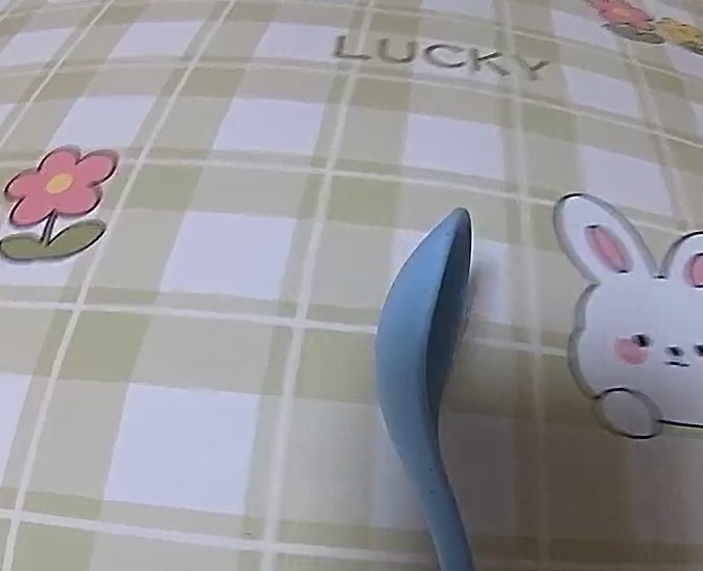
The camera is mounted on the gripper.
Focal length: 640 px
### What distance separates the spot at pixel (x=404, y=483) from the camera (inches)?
Roughly 5.8 in from the viewpoint.

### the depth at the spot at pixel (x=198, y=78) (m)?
Depth: 0.245 m.

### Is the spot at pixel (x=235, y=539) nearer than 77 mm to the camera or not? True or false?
false

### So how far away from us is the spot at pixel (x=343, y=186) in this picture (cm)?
20.9 cm or so.

